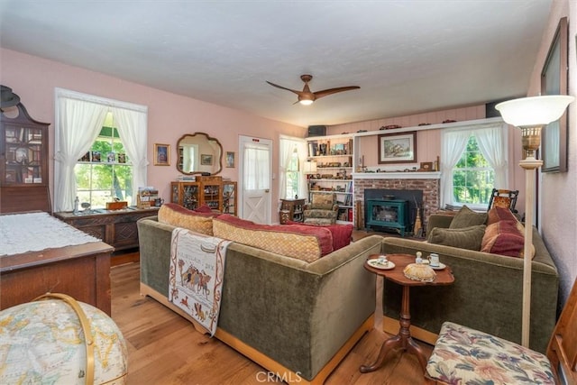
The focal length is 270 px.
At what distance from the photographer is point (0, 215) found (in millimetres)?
2578

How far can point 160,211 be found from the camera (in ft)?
8.84

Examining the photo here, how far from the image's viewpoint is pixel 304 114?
19.5 ft

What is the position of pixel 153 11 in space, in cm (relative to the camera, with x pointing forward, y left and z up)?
(228, 115, 155)

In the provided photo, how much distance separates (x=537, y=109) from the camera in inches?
50.4

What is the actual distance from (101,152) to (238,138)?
2.49 metres

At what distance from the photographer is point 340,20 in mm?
2391

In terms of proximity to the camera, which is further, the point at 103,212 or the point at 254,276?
the point at 103,212

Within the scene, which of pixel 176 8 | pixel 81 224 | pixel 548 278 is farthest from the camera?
pixel 81 224

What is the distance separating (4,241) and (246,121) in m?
4.66

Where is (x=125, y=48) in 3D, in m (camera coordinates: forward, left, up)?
(2.96, 1.80, 1.60)

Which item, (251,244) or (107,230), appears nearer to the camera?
(251,244)

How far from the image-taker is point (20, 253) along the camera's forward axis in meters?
1.31

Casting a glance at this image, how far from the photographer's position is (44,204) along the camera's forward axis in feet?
10.6

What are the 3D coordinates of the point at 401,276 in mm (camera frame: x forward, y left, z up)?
(1606, -680, -504)

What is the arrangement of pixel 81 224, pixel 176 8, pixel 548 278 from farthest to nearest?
pixel 81 224 → pixel 176 8 → pixel 548 278

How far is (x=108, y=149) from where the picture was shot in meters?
3.91

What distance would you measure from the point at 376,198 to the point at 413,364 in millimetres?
4543

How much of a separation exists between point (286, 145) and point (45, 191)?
15.5 feet

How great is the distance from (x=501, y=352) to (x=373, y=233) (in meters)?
4.75

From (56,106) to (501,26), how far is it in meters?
5.01

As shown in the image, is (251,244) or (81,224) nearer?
(251,244)

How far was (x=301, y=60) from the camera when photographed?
3205 mm
